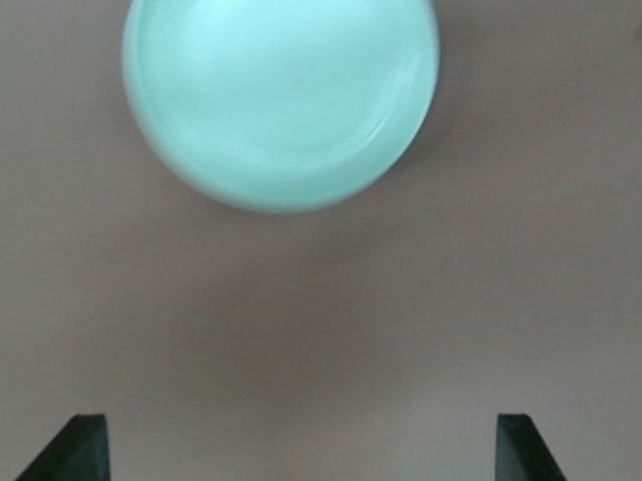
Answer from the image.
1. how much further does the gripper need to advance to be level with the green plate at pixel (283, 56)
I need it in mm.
about 285 millimetres
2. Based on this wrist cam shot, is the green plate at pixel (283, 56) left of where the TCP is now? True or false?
true
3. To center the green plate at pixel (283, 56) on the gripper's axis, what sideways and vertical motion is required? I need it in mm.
left by 31 millimetres, then up by 120 millimetres
